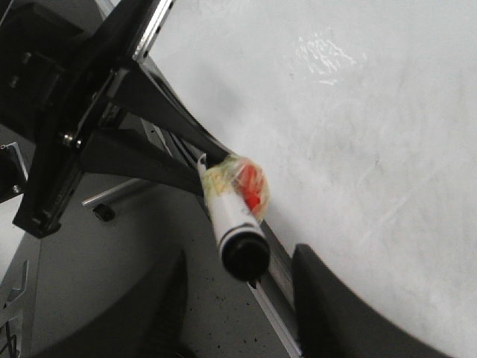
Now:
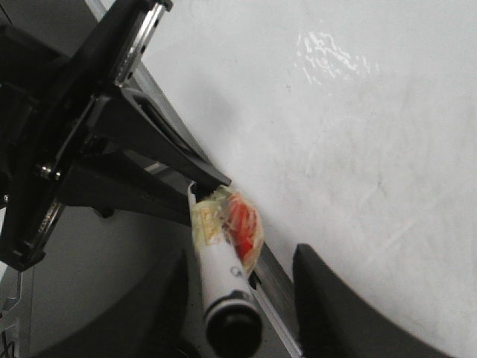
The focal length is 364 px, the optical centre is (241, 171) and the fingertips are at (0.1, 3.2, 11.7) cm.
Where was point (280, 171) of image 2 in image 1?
[283, 155]
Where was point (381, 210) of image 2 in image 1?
[379, 187]
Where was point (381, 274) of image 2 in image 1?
[378, 248]
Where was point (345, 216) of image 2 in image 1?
[344, 195]
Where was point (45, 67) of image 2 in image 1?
[71, 40]
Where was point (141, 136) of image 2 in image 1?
[154, 108]
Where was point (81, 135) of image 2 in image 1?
[100, 107]
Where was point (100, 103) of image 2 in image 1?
[120, 75]
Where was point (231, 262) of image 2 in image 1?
[242, 206]
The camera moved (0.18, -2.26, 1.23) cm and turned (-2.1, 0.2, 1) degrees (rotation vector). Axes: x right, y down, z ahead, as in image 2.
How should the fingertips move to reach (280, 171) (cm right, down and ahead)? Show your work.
Same point in image 1: (283, 155)
Lens distortion: small
Corrected for the turn = (283, 155) rotated by (2.1, -0.2, -1) degrees = (281, 141)
Shift in y = 141 - 171 = -30 px
Pixels from centre = 141 - 171 = -30 px
Depth = (focal length × move down - pixels from centre × move ahead) / shift = (364 × (-2.26) - (-30) × 1.23) / (-30) = (-822.64 - (-36.9)) / (-30) = -785.74 / (-30) = 26.2 cm
Right of the camera = (x - centre x) × depth / focal length = (280 - 241) × 26.2 / 364 = 2.8 cm
Down from the camera = (y - centre y) × depth / focal length = (171 - 171) × 26.2 / 364 = 0.0 cm
From the fingertips = (right, down, depth) - fingertips = (2.8, 0.0, 26.2) - (0.1, 3.2, 11.7) = (2.7, -3.2, 14.5) cm
If I closed now, would that point be between the fingertips? no
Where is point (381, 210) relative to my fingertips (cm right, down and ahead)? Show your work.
Same point in image 1: (379, 187)
Lens distortion: small
Corrected for the turn = (379, 187) rotated by (2.1, -0.2, -1) degrees = (378, 171)
Shift in y = 171 - 210 = -39 px
Pixels from centre = 171 - 171 = 0 px
Depth = (focal length × move down - pixels from centre × move ahead) / shift = (364 × (-2.26) - 0 × 1.23) / (-39) = (-822.64 - 0) / (-39) = -822.64 / (-39) = 21.1 cm
Right of the camera = (x - centre x) × depth / focal length = (381 - 241) × 21.1 / 364 = 8.1 cm
Down from the camera = (y - centre y) × depth / focal length = (210 - 171) × 21.1 / 364 = 2.3 cm
From the fingertips = (right, down, depth) - fingertips = (8.1, 2.3, 21.1) - (0.1, 3.2, 11.7) = (8.0, -0.9, 9.4) cm
If I closed now, would that point be between the fingertips? no
